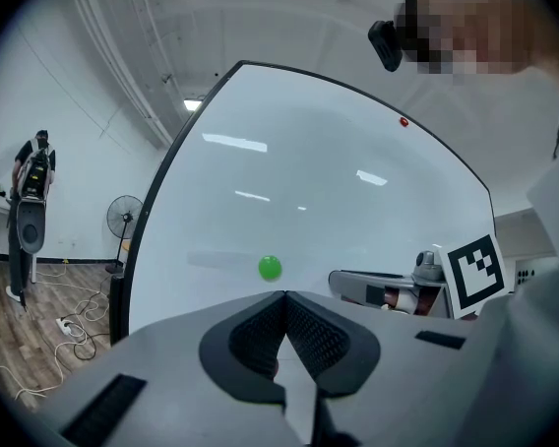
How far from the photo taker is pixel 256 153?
0.225 metres

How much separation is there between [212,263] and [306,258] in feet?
0.426

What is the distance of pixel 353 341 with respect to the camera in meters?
0.044

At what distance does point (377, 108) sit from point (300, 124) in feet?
0.789

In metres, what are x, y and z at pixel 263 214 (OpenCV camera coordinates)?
(-0.023, -0.013, 0.209)

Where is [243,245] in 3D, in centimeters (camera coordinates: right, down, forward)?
(-4.9, 3.0, 19.9)

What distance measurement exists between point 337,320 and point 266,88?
0.400m

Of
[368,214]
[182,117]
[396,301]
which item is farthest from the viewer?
[182,117]

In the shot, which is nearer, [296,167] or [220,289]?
[220,289]

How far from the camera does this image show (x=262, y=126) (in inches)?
9.28

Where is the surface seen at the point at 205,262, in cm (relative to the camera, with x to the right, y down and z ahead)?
(-10.2, 5.4, 19.2)

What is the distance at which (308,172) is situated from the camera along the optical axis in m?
0.225

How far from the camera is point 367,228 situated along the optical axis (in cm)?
21.5

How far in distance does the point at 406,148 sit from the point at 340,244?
0.304m

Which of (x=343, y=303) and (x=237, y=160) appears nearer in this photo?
(x=343, y=303)

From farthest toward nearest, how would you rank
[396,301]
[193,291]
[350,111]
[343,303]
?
[350,111] → [193,291] → [396,301] → [343,303]

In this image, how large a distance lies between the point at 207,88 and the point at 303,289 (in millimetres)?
3546

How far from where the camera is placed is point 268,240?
0.665ft

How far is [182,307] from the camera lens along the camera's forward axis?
17.8 centimetres

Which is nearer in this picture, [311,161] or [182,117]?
[311,161]

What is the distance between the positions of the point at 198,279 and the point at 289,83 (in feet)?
1.415

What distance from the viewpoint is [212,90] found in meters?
0.249

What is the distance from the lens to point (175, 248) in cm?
19.2
